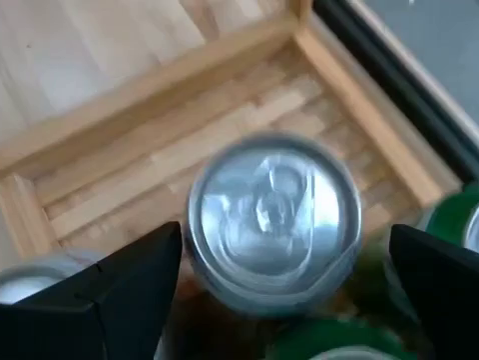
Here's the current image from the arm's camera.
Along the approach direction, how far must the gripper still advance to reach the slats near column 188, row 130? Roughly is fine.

14 cm

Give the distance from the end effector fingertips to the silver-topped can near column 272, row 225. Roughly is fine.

1 cm

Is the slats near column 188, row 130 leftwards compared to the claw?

yes

